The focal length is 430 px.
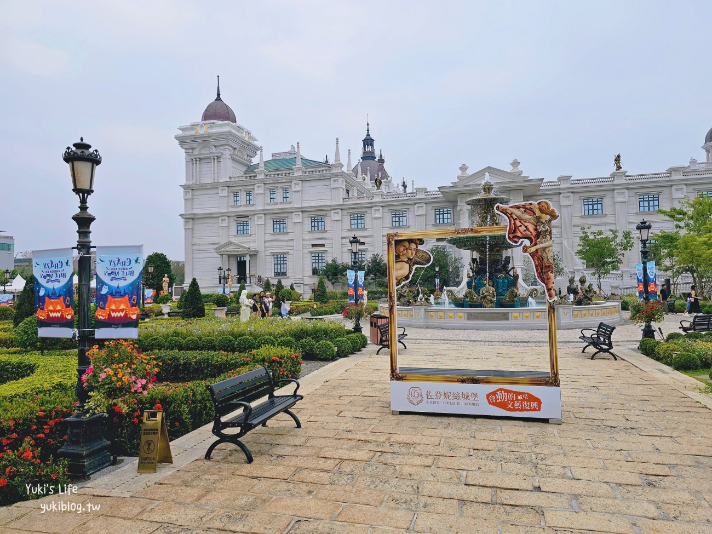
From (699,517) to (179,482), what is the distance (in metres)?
4.92

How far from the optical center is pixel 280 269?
1976 inches

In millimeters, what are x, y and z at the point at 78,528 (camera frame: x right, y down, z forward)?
(-2409, 2269, 3727)

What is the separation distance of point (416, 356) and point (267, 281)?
29881mm

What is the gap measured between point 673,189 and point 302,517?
1918 inches

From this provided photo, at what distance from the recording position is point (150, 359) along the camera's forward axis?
25.5ft

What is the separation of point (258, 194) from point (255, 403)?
149 feet

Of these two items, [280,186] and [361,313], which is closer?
[361,313]

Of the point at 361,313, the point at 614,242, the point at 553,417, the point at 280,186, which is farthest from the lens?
the point at 280,186

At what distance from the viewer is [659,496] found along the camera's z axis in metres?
4.07

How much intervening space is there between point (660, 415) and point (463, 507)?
4458 mm

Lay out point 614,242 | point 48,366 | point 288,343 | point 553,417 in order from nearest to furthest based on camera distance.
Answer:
point 553,417 → point 48,366 → point 288,343 → point 614,242

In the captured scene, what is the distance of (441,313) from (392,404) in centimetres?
1297

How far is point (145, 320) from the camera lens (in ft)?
68.3

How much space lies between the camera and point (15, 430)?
4801mm

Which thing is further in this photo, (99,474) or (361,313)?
(361,313)

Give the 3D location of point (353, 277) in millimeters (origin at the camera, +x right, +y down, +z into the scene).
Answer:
(-111, 495, 19438)

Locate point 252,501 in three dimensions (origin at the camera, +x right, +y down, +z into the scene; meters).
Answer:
(-0.99, 2.25, 4.12)

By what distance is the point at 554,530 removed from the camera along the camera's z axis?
3551 millimetres

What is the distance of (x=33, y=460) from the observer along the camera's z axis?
14.8 feet

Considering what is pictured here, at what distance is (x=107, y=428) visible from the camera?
218 inches

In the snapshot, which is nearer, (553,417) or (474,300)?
(553,417)

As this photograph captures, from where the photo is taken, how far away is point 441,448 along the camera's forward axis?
534 centimetres
